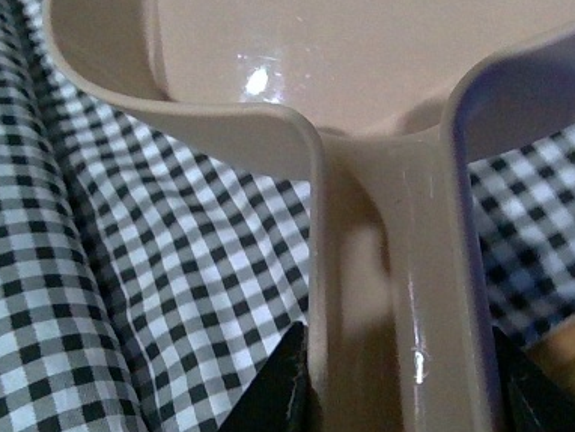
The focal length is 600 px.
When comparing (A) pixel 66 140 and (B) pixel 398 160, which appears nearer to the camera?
(B) pixel 398 160

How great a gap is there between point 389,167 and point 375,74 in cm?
8.5

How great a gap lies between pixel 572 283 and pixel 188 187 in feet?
0.86

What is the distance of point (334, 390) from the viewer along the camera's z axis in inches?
3.44

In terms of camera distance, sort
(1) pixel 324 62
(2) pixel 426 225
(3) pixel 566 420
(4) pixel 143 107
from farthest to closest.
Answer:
(1) pixel 324 62, (4) pixel 143 107, (2) pixel 426 225, (3) pixel 566 420

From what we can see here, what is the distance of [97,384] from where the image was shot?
1.103 ft

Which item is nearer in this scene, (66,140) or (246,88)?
(246,88)

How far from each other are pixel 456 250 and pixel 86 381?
0.29 metres

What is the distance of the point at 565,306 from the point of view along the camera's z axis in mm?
338

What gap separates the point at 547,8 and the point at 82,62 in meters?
0.14

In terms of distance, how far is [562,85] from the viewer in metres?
0.11

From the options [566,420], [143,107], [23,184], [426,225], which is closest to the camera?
[566,420]

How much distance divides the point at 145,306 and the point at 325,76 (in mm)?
250

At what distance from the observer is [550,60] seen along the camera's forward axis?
10.4 centimetres

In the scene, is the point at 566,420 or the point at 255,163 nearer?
the point at 566,420

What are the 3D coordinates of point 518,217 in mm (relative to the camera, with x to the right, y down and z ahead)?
(142, 1, 358)

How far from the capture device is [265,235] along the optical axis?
39.6 centimetres

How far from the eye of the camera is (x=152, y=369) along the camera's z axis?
1.236 feet

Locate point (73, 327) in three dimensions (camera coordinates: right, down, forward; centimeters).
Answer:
(-12.1, 6.3, 35.1)

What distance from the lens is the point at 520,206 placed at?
0.36 m

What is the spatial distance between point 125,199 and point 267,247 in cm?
11.6

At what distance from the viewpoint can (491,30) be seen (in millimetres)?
175

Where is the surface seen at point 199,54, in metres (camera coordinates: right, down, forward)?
(-0.031, -0.057, 0.216)
